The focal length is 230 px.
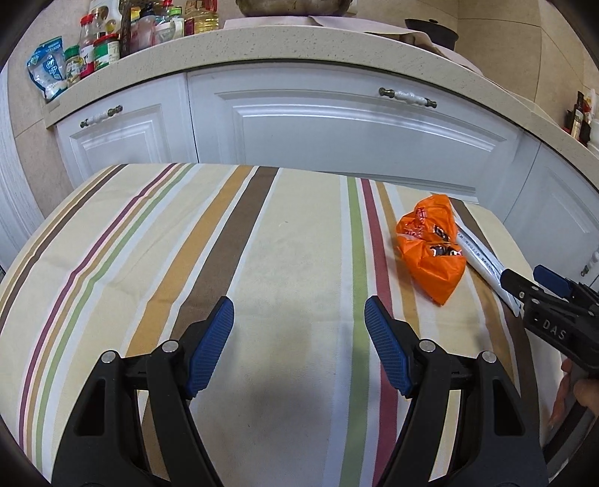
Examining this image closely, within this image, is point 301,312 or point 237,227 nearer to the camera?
point 301,312

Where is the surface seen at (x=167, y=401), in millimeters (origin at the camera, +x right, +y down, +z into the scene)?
(-39, 46, 47)

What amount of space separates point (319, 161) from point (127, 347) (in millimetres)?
423

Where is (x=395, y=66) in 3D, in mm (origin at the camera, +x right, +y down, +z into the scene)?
(161, -295, 280)

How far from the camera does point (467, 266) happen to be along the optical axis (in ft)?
0.65

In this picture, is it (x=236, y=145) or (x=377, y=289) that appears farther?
(x=236, y=145)

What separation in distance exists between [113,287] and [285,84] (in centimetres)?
37.5

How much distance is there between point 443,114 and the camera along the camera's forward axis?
35.0 centimetres

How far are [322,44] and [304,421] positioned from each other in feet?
1.44

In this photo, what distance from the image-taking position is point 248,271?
186 millimetres

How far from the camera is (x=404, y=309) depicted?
0.538 ft

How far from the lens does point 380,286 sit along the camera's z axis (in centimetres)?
18.1

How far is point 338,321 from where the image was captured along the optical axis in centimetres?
15.7

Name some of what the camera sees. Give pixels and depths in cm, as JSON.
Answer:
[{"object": "speckled beige countertop", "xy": [300, 49], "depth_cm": 26.5}, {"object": "packet", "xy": [483, 259], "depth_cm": 18.1}, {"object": "cream cloth", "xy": [300, 393], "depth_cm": 11.9}]

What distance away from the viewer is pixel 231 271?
0.607ft

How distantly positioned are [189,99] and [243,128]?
11.9cm

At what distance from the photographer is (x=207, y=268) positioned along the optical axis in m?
0.19

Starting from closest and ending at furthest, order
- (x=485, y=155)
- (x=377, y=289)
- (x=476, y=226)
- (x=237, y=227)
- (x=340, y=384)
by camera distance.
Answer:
1. (x=340, y=384)
2. (x=377, y=289)
3. (x=237, y=227)
4. (x=476, y=226)
5. (x=485, y=155)
